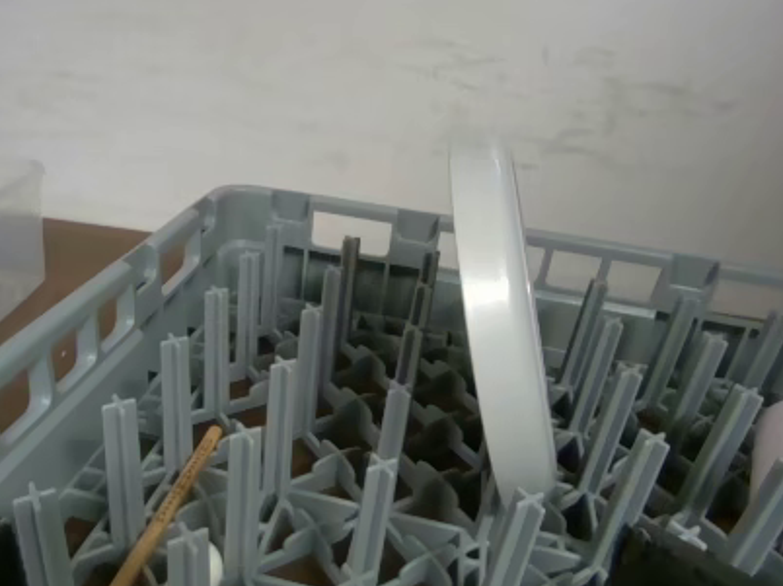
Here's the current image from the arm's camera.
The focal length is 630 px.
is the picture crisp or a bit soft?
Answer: a bit soft and grainy
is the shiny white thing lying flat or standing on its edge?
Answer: standing on its edge
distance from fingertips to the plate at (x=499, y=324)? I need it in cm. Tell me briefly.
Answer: The separation between the fingertips and the plate at (x=499, y=324) measures 15 centimetres.
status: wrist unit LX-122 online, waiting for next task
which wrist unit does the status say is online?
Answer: LX-122
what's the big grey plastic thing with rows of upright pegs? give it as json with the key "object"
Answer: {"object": "dish rack"}
